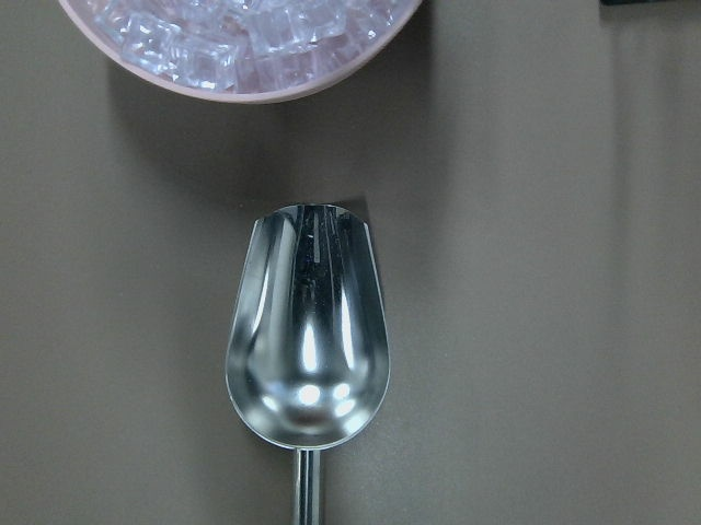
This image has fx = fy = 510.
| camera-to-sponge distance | no sponge in this image |
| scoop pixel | 308,350 |
